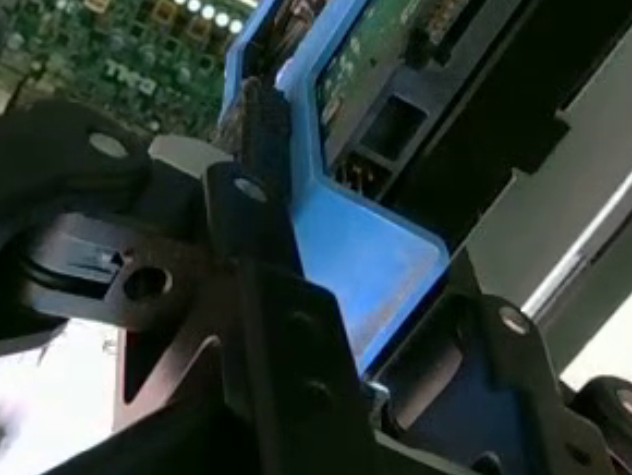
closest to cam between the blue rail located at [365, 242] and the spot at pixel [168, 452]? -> spot at pixel [168, 452]
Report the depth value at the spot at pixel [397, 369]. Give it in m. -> 0.135
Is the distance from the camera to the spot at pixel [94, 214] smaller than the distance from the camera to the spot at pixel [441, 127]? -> yes
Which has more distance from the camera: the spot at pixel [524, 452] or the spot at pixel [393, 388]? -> spot at pixel [393, 388]
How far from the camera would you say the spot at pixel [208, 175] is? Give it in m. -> 0.117
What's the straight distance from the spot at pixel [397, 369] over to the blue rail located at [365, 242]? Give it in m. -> 0.021
